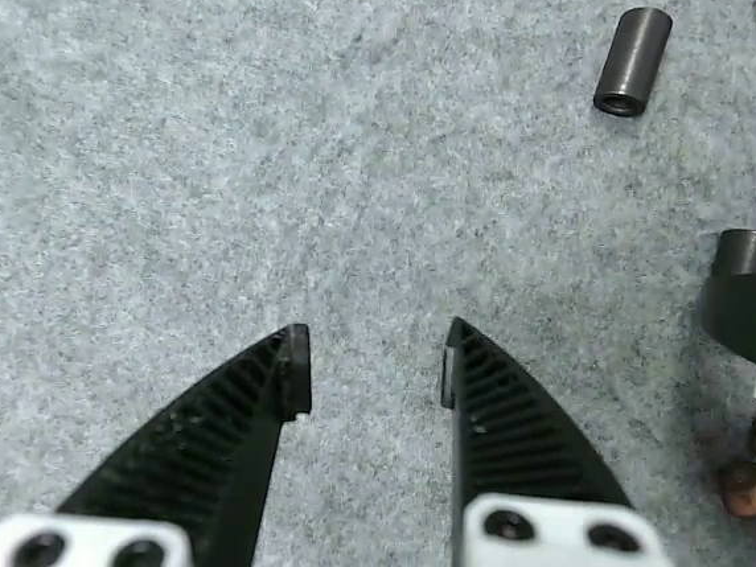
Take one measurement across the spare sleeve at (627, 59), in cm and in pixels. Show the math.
True span ≈ 1.6 cm
Edges: (609, 53), (659, 70)
Apparent span = sqrt((659 - 609)^2 + (70 - 53)^2) = 53 px
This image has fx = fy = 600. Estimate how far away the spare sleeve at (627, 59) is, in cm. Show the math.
Distance from the camera = focal length * true span / apparent span = 600 * 1.6 / 53 = 18.1 cm
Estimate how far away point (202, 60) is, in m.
0.21
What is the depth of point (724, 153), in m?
0.20
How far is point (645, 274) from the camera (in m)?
0.20
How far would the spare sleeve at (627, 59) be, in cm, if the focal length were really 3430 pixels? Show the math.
Distance from the camera = focal length * true span / apparent span = 3430 * 1.6 / 53 = 103.5 cm
